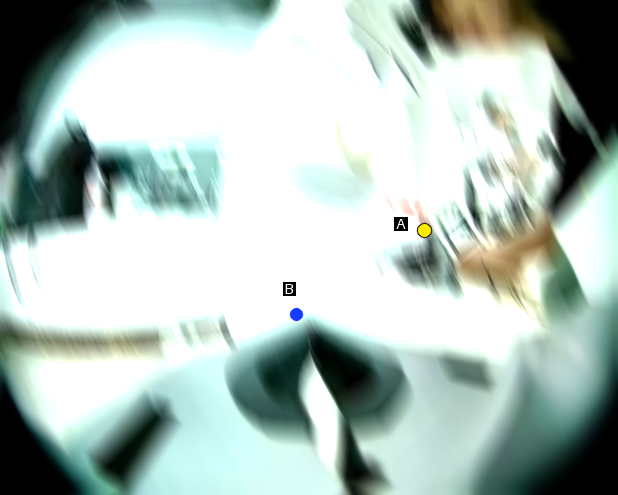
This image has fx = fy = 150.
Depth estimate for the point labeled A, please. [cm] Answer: About 25.2 cm
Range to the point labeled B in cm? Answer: About 17.8 cm
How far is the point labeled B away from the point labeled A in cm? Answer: About 28.6 cm
